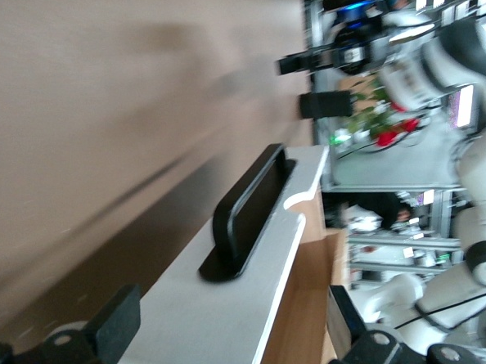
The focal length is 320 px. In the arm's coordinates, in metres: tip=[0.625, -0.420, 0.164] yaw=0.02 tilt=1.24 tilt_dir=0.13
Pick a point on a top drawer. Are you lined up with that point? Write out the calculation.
Top drawer: at (237, 298)
Going straight down, the gripper lands at: (9, 265)
Offset right in the image ≈ 0.024 m
Offset up in the image ≈ -0.013 m
Image right, in the arm's axes = (cos(yaw), sin(yaw)) = (cos(0.02), sin(0.02)) = (1.000, 0.020)
Image up, in the arm's axes = (-sin(yaw), cos(yaw)) = (-0.020, 1.000)
Move = offset right * image right + offset up * image up = 0.024 * (1.000, 0.020) + (-0.013) * (-0.020, 1.000) = (0.024, -0.013) m
New position = tip + move = (0.625, -0.420) + (0.024, -0.013) = (0.649, -0.433) m
Length of the move = sqrt(0.024^2 + (-0.013)^2) = 0.027 m
Lined up (within 0.02 m)? 0.027 >= 0.02, so no
